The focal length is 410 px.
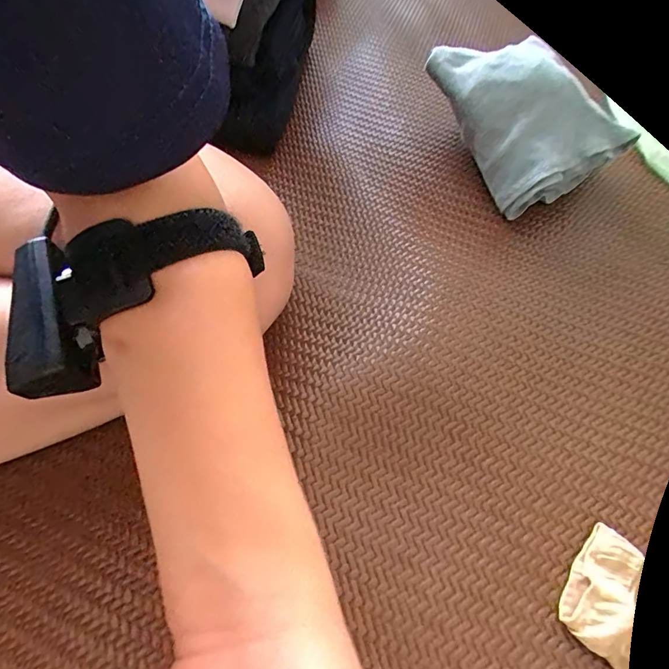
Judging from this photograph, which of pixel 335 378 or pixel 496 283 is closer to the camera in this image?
pixel 335 378

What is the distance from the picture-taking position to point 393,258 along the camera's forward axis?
0.338 meters

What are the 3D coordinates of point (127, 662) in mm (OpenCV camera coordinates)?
(-101, 160, 200)

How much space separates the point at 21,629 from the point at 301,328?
0.227m

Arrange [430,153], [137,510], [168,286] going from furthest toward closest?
[430,153], [137,510], [168,286]

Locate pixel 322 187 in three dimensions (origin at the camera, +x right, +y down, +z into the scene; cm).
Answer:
(-1.1, -13.6, 38.1)

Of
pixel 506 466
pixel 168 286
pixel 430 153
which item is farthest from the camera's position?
pixel 430 153

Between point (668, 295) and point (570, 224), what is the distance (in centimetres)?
10.1

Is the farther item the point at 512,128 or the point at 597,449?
the point at 512,128

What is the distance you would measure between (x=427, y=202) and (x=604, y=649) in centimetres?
33.9

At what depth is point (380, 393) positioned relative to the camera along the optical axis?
0.882 feet

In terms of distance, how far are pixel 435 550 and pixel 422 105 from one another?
425mm

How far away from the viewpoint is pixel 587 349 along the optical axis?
1.027 ft

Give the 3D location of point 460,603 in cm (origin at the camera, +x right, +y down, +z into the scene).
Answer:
(6.9, 14.6, 22.3)

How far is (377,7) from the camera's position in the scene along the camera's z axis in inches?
25.19

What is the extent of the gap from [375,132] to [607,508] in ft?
1.283

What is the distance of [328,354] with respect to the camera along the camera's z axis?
11.32 inches

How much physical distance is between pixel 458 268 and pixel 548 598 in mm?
228

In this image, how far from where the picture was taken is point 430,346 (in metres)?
0.288

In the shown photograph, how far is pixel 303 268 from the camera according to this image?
1.106 ft

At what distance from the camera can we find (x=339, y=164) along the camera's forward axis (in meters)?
0.403

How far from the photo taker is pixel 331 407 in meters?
0.263

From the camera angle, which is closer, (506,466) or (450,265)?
(506,466)
